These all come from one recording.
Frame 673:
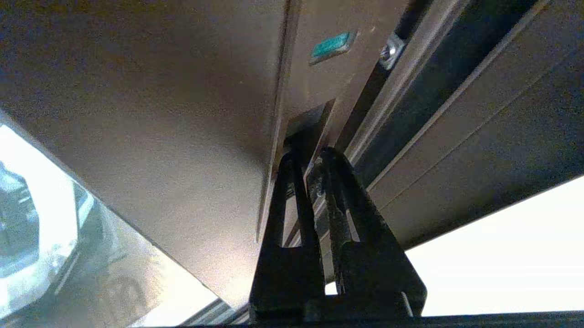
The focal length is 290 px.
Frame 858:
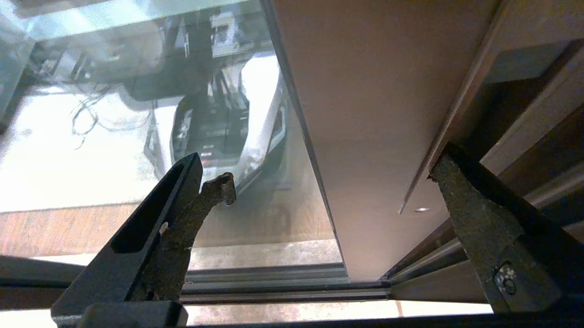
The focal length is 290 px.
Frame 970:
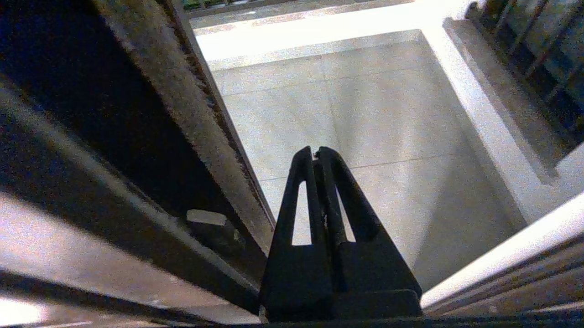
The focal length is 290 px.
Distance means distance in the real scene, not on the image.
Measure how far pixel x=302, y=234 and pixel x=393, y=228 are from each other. My estimate is 345 mm.
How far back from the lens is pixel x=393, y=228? I'd say 1097 mm.
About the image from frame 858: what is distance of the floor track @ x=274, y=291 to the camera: Maybe 1101 mm.
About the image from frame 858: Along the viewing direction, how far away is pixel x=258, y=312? Estimated at 1104 mm.
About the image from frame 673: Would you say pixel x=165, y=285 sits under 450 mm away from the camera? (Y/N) N
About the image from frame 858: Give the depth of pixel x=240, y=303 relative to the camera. 1124 mm from the camera.
